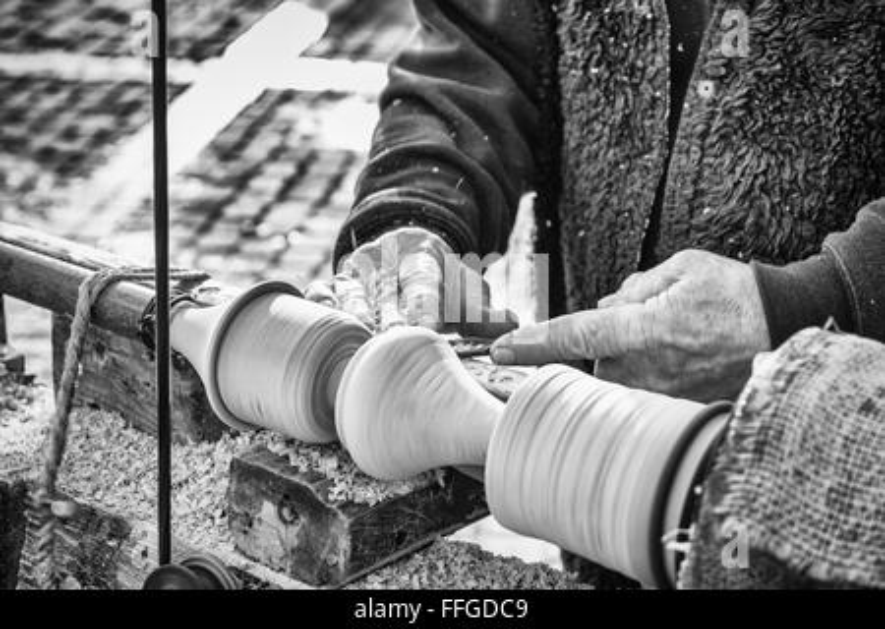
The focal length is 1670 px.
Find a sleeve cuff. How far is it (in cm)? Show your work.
Pixel: (803, 295)
Edge pixels: (762, 295), (848, 297)
Apparent size = sqrt((848 - 762)^2 + (297 - 295)^2) = 86 px
Physical size ≈ 5.9 cm
Depth = focal length * physical size / apparent size = 1670 * 5.9 / 86 = 114.6 cm
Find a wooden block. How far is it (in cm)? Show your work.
Pixel: (333, 525)
Edge pixels: (229, 517), (486, 514)
Apparent size = sqrt((486 - 229)^2 + (517 - 514)^2) = 257 px
Physical size ≈ 16.5 cm
Depth = focal length * physical size / apparent size = 1670 * 16.5 / 257 = 107.2 cm
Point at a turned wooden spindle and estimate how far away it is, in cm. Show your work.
Pixel: (533, 447)
Edge pixels: (341, 384), (691, 498)
Apparent size = sqrt((691 - 341)^2 + (498 - 384)^2) = 368 px
Physical size ≈ 20.7 cm
Depth = focal length * physical size / apparent size = 1670 * 20.7 / 368 = 93.9 cm
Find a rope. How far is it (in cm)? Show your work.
Pixel: (63, 413)
Edge pixels: (36, 578), (118, 268)
Apparent size = sqrt((118 - 36)^2 + (578 - 268)^2) = 321 px
Physical size ≈ 21.9 cm
Depth = focal length * physical size / apparent size = 1670 * 21.9 / 321 = 113.9 cm
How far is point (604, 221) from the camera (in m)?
1.467
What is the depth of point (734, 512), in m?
0.837
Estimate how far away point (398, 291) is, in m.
1.246
